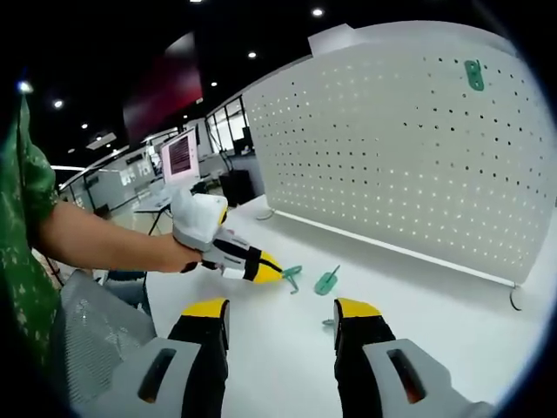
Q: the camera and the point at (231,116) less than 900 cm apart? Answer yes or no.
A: Yes
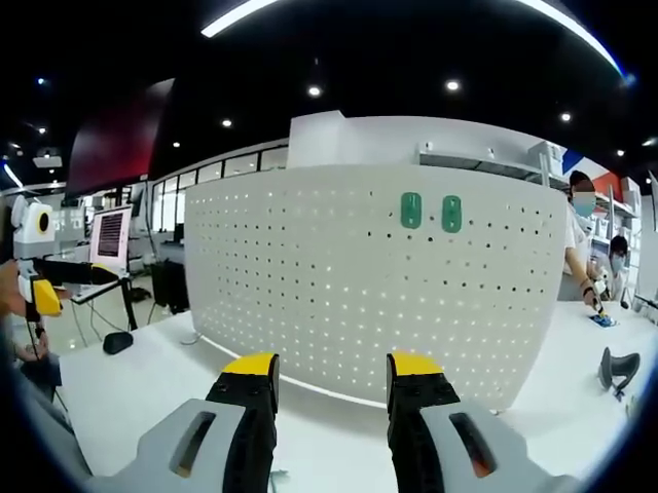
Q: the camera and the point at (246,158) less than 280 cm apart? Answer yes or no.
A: No
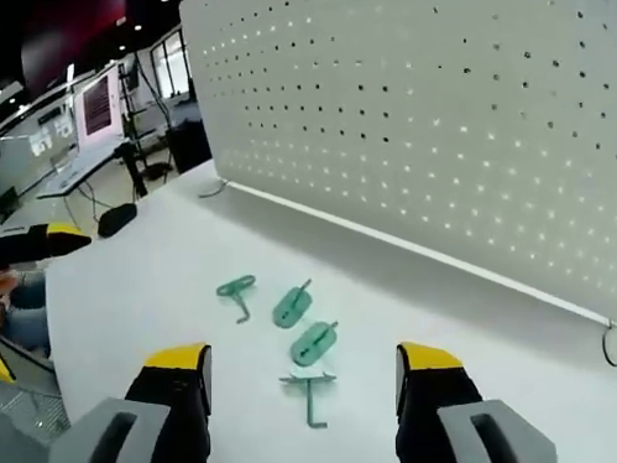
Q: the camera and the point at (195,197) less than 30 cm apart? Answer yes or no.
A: No
